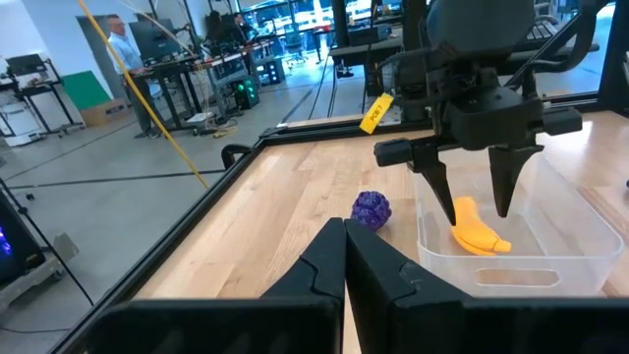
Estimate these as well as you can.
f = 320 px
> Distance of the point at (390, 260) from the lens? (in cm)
Along the camera's viewing axis, the point at (390, 260) is 7.4 cm out.
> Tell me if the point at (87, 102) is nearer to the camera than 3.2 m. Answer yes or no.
No.
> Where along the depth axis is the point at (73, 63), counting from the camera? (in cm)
The z-distance from the camera to the point at (73, 63) is 482.3 cm.
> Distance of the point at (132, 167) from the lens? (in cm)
The point at (132, 167) has a depth from the camera of 329.9 cm.
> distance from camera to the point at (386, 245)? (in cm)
Seen from the camera, the point at (386, 245) lies at a depth of 8.4 cm.
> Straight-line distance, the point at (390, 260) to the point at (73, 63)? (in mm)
The point at (390, 260) and the point at (73, 63) are 6317 mm apart.
